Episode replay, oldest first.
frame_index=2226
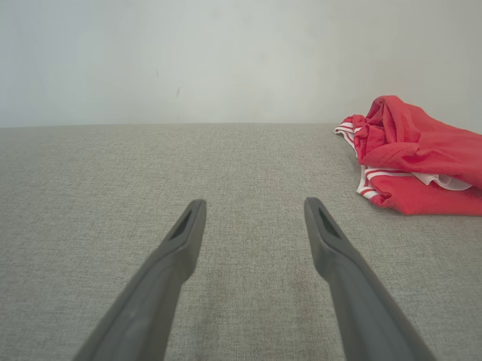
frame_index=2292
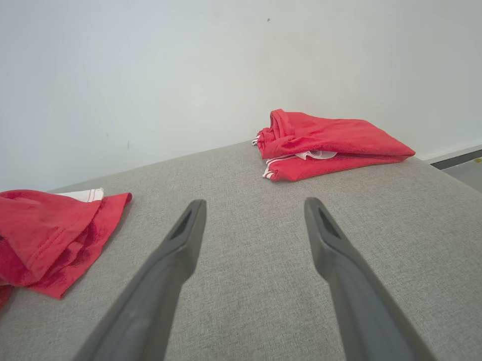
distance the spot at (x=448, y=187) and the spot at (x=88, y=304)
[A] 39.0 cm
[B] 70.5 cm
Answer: [A]
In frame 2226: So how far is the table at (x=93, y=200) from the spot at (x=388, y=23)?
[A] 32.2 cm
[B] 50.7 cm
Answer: [B]
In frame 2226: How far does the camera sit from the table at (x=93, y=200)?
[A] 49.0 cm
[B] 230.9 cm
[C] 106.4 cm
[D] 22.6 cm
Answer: [D]
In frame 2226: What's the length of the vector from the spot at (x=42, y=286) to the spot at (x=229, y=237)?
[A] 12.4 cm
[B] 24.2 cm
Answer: [A]
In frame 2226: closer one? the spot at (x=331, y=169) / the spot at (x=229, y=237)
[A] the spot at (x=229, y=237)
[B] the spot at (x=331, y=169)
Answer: [A]
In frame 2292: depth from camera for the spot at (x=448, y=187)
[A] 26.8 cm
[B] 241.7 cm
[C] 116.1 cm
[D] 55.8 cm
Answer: [A]
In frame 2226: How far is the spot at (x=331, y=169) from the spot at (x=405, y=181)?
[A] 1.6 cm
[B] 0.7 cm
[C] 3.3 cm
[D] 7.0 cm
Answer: [D]
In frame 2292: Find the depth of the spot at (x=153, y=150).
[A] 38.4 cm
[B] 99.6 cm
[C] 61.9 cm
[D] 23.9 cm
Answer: [C]
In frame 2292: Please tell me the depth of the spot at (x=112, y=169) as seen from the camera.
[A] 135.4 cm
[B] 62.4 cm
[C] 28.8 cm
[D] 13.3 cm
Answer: [B]
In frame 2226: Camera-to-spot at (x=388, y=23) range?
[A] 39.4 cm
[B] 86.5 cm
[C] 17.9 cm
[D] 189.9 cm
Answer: [A]
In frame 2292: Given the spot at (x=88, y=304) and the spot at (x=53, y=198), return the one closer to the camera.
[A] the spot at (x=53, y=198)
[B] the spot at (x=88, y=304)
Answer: [B]
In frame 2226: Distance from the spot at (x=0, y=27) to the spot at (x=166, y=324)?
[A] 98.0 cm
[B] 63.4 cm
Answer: [B]
